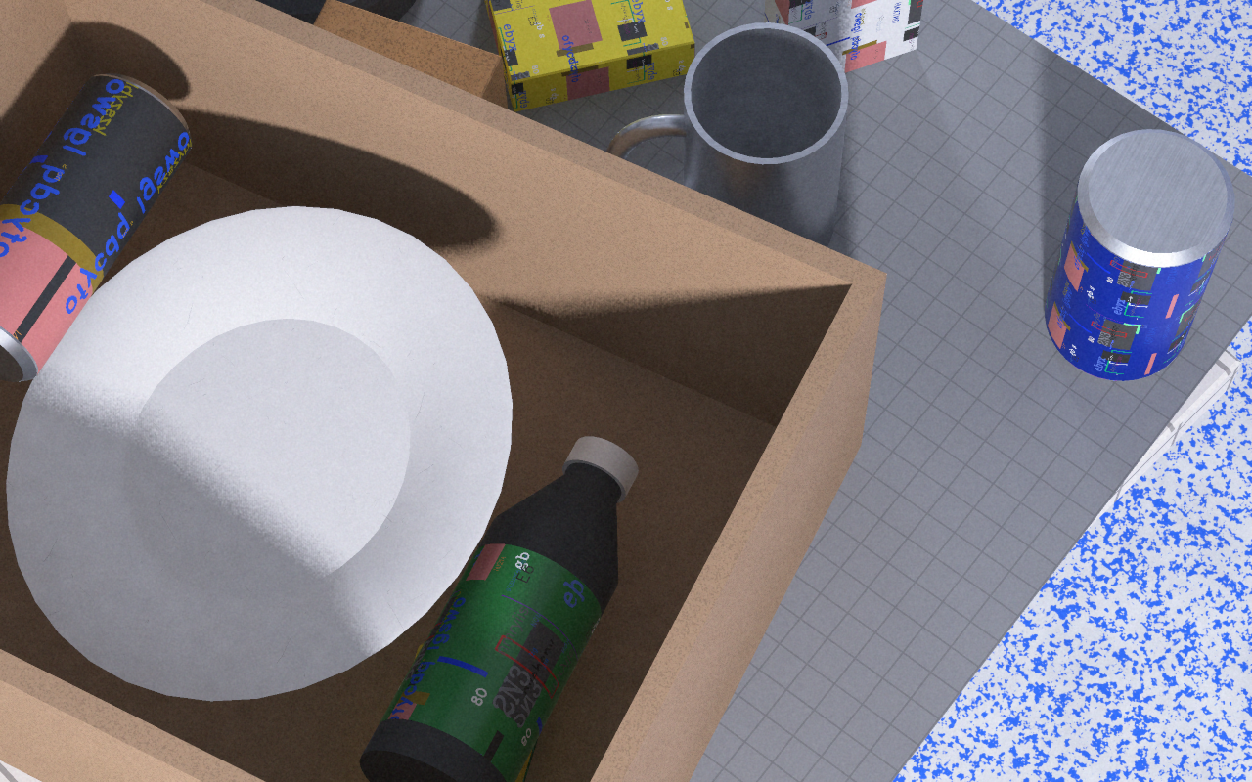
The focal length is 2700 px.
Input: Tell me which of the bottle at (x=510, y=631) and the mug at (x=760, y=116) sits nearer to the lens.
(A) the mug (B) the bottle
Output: B
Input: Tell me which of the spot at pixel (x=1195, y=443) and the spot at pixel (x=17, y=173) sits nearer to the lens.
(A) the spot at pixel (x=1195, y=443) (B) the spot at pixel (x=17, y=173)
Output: B
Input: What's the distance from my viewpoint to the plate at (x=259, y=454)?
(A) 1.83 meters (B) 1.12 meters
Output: B
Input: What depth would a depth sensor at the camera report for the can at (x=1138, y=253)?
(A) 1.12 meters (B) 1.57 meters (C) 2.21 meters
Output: A
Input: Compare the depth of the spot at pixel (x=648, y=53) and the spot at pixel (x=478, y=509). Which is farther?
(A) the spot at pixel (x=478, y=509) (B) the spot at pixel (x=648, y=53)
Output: B
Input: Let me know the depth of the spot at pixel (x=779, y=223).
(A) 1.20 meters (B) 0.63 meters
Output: A
